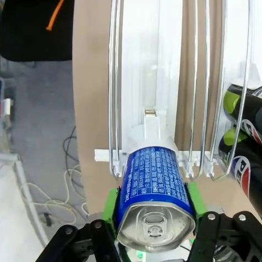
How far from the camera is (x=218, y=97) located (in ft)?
0.718

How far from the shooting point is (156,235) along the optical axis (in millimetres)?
116

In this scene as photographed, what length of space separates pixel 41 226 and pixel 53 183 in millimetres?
558

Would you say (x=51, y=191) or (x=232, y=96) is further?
(x=51, y=191)

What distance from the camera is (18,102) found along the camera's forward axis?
122.4cm

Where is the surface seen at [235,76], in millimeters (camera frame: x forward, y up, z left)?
(209, 68, -125)

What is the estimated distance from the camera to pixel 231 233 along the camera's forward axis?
86mm

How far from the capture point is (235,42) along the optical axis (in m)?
0.196

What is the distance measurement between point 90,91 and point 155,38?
9.8cm

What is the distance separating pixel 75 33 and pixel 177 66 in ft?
0.416

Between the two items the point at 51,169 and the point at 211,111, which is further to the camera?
the point at 51,169

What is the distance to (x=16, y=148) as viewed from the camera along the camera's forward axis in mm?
1333

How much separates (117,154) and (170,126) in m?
0.075

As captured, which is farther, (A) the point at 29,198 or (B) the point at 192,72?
(A) the point at 29,198

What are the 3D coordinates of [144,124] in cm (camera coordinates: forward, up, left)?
(20.6, 0.7, -1.4)

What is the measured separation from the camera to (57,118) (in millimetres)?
1238

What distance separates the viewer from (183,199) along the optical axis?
114 millimetres
